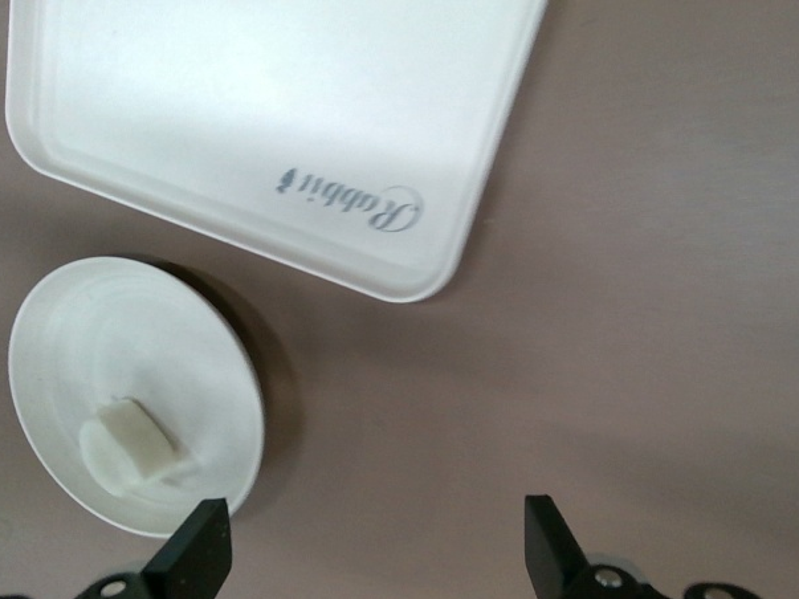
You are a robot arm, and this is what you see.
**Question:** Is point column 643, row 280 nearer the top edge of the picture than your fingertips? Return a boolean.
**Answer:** true

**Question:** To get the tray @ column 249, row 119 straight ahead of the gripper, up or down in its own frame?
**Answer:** up

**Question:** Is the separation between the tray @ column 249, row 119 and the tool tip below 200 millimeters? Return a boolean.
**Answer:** false

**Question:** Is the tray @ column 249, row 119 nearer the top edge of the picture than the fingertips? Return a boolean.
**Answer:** true

